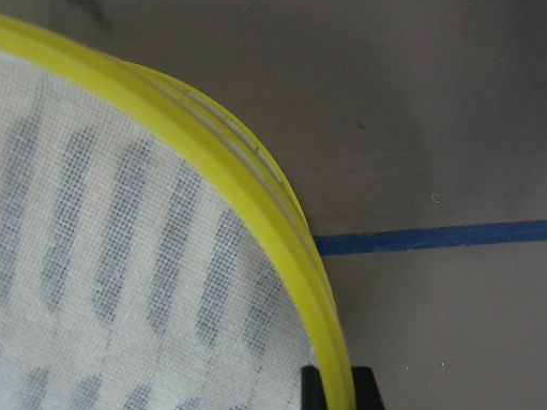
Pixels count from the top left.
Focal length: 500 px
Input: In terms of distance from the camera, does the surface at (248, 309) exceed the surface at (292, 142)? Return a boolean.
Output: False
